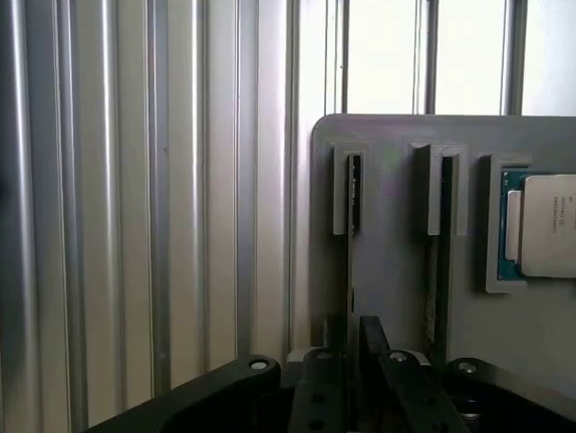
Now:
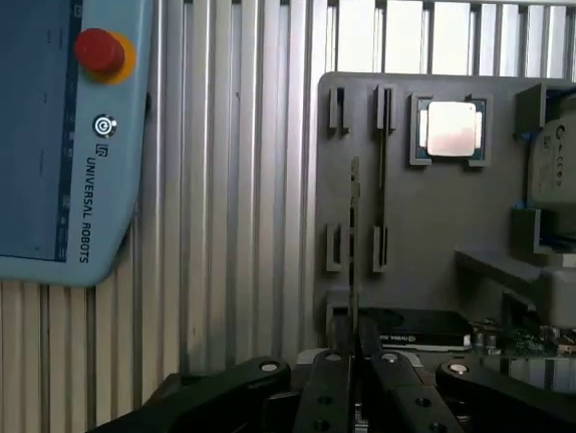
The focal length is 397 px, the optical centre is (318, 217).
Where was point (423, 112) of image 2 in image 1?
[514, 193]
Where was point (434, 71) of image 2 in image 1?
[525, 108]
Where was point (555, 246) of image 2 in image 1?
out of view
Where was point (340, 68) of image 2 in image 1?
[353, 101]
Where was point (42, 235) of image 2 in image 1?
out of view
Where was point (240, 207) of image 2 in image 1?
[173, 356]
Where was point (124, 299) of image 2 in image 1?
out of view
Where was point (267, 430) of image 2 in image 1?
on the gripper
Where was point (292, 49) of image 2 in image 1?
[262, 68]
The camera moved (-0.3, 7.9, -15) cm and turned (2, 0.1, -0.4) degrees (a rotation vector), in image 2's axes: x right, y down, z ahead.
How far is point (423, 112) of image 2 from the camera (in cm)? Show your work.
In image 1: (514, 193)
Lens distortion: small
Without the rotation = (514, 193) rotated by (-2, -0.1, 0.4) degrees = (513, 208)
Shift in y = 208 - 112 = 96 px
Pixels from centre = 208 - 217 = -9 px
Depth = (focal length × move down - pixels from centre × move ahead) / shift = (397 × 7.9 - (-9) × (-15)) / 96 = (3136.3 - 135) / 96 = 3001.3 / 96 = 31.3 cm
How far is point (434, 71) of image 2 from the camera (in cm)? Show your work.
In image 1: (525, 108)
Lens distortion: small
Without the rotation = (525, 108) rotated by (-2, -0.1, 0.4) degrees = (523, 124)
Shift in x = 523 - 434 = 89 px
Pixels from centre = 523 - 318 = 205 px
Depth = (focal length × move right - pixels from centre × move ahead) / shift = (397 × (-0.3) - 205 × (-15)) / 89 = (-119.1 - (-3075)) / 89 = 2955.9 / 89 = 33.2 cm
